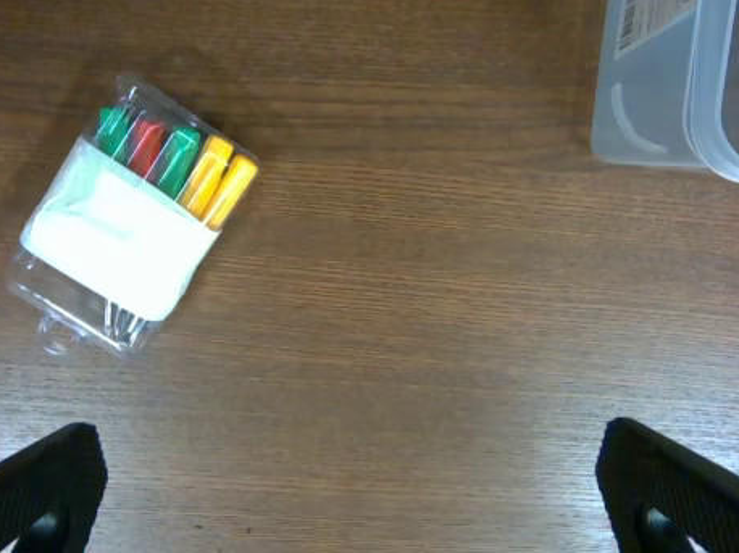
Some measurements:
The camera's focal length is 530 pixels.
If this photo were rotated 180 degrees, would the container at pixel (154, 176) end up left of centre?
No

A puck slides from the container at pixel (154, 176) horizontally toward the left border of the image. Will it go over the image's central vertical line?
No

